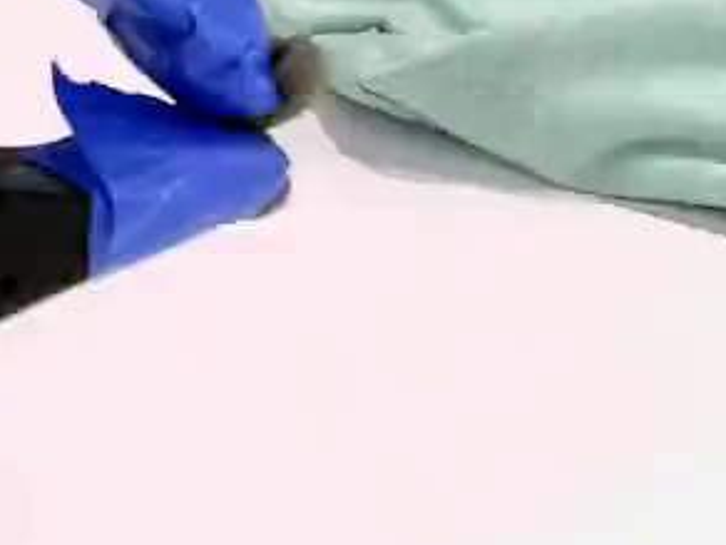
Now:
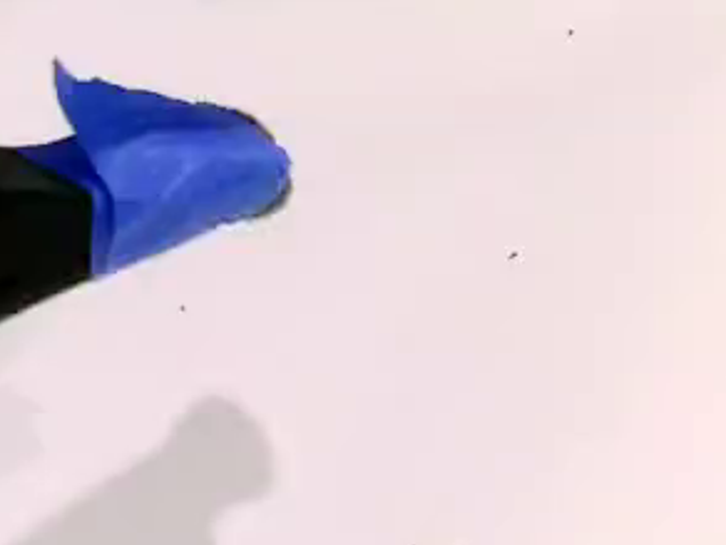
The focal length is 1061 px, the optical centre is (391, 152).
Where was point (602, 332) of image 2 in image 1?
out of view
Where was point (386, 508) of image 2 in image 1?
out of view
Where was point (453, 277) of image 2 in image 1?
out of view
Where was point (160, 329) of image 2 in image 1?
out of view
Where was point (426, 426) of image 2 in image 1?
out of view
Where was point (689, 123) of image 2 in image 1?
out of view
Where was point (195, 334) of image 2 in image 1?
out of view
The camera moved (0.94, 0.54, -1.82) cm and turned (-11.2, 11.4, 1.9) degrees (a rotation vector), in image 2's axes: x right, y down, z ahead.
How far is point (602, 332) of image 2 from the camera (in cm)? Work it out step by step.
Match in image 1: out of view, so can't triangulate
Depth ≈ 16.6 cm
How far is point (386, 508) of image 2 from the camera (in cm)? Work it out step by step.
Match in image 1: out of view, so can't triangulate
Depth ≈ 14.2 cm
